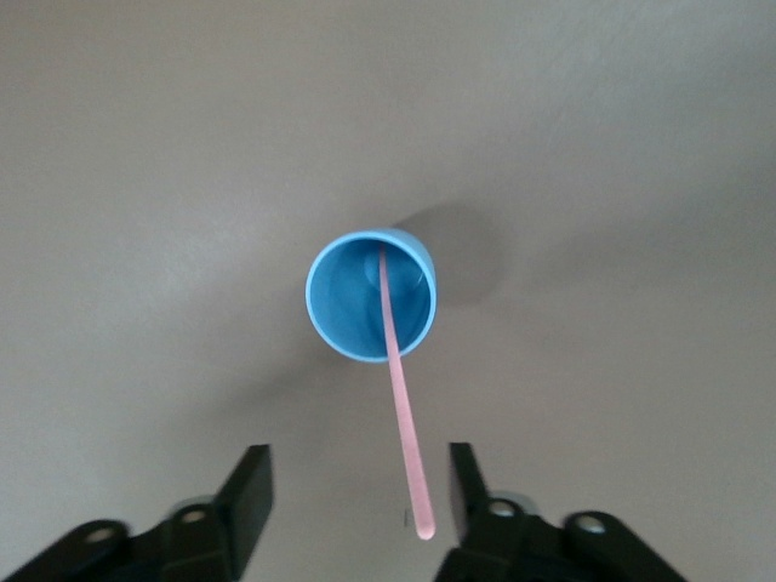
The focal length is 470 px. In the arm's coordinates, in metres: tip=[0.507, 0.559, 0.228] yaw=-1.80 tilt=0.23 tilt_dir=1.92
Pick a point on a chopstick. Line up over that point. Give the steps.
Chopstick: pixel (403, 417)
Where the gripper would land: (401, 364)
Gap right in the picture ≈ 0.007 m
Gap up in the picture ≈ -0.011 m
Picture right, in the arm's axes = (cos(yaw), sin(yaw)) = (cos(-1.80), sin(-1.80)) = (-0.227, -0.974)
Picture up, in the arm's axes = (-sin(yaw), cos(yaw)) = (0.974, -0.227)
Move = gap right × picture right + gap up × picture up = 0.007 × (-0.227, -0.974) + (-0.011) × (0.974, -0.227) = (-0.012, -0.004) m
New position = tip + move = (0.507, 0.559) + (-0.012, -0.004) = (0.495, 0.555) m
Length of the move = √((-0.012)² + (-0.004)²) = 0.013 m
Lined up to begin with (within 0.02 m)? 0.013 < 0.02, so yes
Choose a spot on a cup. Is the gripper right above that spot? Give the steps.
Cup: pixel (352, 308)
Where the gripper would land: (401, 364)
Gap right in the picture ≈ -0.050 m
Gap up in the picture ≈ 0.005 m
Picture right, in the arm's axes = (cos(yaw), sin(yaw)) = (cos(-1.80), sin(-1.80)) = (-0.227, -0.974)
Picture up, in the arm's axes = (-sin(yaw), cos(yaw)) = (0.974, -0.227)
Move = gap right × picture right + gap up × picture up = -0.050 × (-0.227, -0.974) + 0.005 × (0.974, -0.227) = (0.016, 0.048) m
New position = tip + move = (0.507, 0.559) + (0.016, 0.048) = (0.523, 0.607) m
Length of the move = √(0.016² + 0.048²) = 0.051 m
Lined up (within 0.02 m)? 0.051 ≥ 0.02, so no
